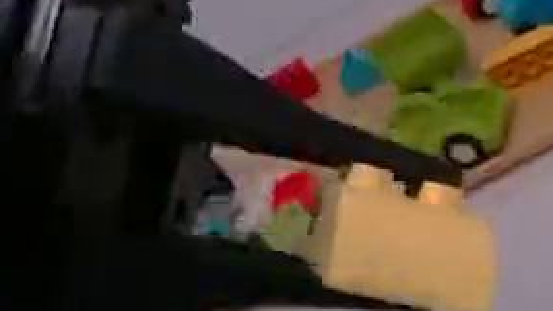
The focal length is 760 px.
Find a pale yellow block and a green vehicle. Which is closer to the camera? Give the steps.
Pale yellow block: pixel (381, 243), depth ≈ 14.9 cm
Green vehicle: pixel (455, 123), depth ≈ 50.6 cm
Comparison: 14.9 < 50.6
Closer: pale yellow block
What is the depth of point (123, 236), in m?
0.153
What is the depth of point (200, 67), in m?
0.153
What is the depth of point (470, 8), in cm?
64.8
